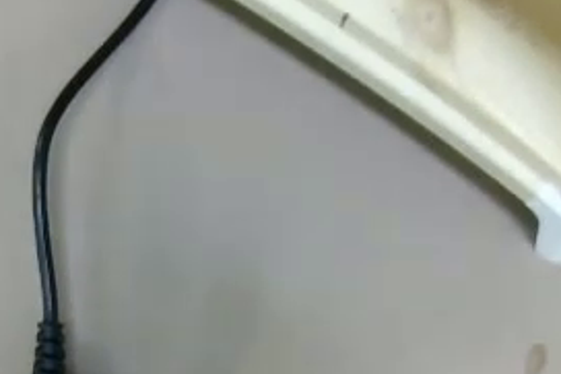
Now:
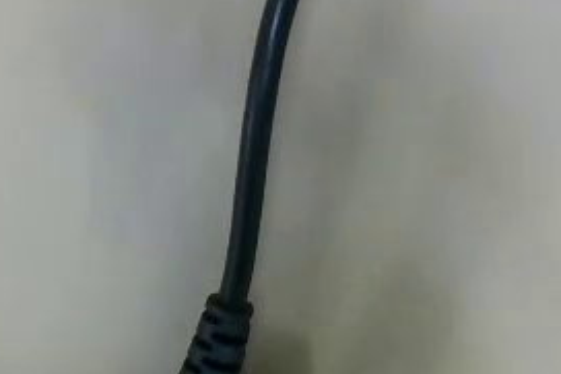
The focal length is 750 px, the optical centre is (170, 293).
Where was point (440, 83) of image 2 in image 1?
[133, 174]
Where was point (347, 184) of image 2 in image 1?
[98, 241]
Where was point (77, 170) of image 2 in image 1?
out of view
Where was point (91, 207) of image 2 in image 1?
out of view
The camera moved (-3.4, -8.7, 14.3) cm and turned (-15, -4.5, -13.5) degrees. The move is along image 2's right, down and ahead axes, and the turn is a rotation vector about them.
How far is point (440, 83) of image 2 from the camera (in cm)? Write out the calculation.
Match in image 1: (133, 174)
Lens distortion: too large to triangulate
Estimated depth: about 17.1 cm
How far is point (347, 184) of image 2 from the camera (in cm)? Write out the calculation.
Match in image 1: (98, 241)
Lens distortion: small
Without the rotation = (98, 241) rotated by (15, 4.5, 13.5) degrees = (193, 28)
Parallax in y = 28 - 184 = -156 px
Pixels from centre = 28 - 293 = -265 px
Depth = (focal length * move down - pixels from centre * move ahead) / parallax = (750 * (-8.7) - (-265) * 14.3) / (-156) = (-6525 - (-3789.5)) / (-156) = -2735.5 / (-156) = 17.5 cm
